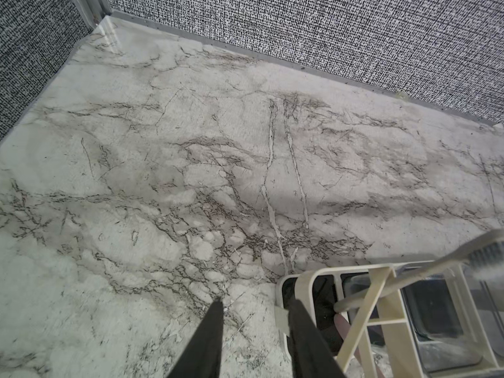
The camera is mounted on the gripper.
Q: which direction should the robot hand go, and how much, to face the white brush straight on
No need to be exact.
A: Right 11 cm, up 2 cm
